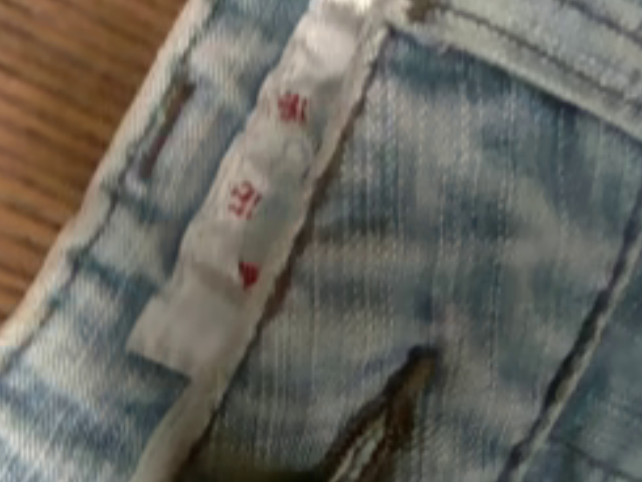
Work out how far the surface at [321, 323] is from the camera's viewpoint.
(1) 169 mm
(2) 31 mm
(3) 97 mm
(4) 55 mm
3
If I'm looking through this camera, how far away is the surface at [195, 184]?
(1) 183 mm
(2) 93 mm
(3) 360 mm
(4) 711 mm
2
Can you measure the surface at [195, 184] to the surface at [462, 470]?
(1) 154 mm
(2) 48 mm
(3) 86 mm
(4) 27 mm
2
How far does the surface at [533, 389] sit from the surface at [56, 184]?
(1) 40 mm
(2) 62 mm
2
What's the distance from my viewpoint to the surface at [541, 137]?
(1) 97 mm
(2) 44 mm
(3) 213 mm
1
